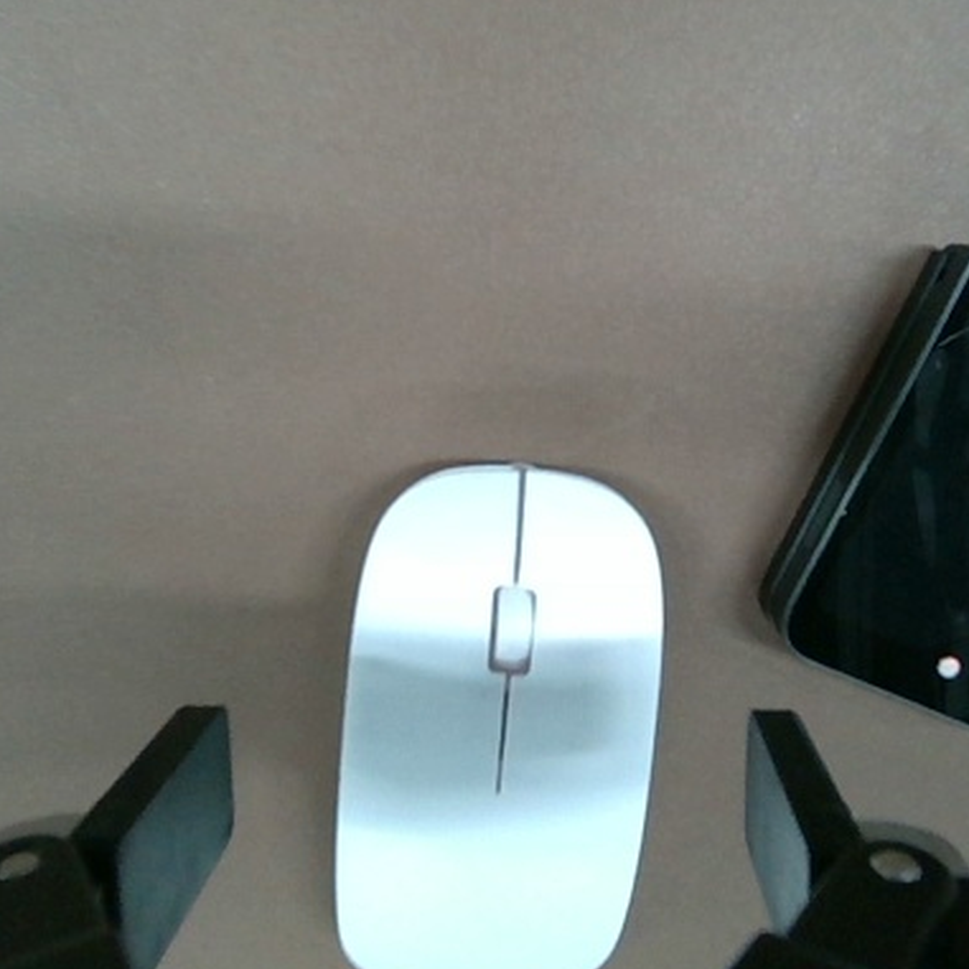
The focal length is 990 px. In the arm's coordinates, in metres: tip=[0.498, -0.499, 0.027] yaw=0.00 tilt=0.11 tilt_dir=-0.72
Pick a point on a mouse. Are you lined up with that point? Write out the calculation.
Mouse: at (499, 764)
Going straight down, the gripper lands at: (486, 742)
Gap right in the image ≈ 0.002 m
Gap up in the image ≈ -0.005 m
Image right, in the arm's axes = (cos(yaw), sin(yaw)) = (cos(0.00), sin(0.00)) = (1.000, 0.000)
Image up, in the arm's axes = (-sin(yaw), cos(yaw)) = (0.000, 1.000)
Move = gap right × image right + gap up × image up = 0.002 × (1.000, 0.000) + (-0.005) × (0.000, 1.000) = (0.002, -0.005) m
New position = tip + move = (0.498, -0.499) + (0.002, -0.005) = (0.500, -0.504) m
Length of the move = √(0.002² + (-0.005)²) = 0.005 m
Lined up (within 0.02 m)? 0.005 < 0.02, so yes
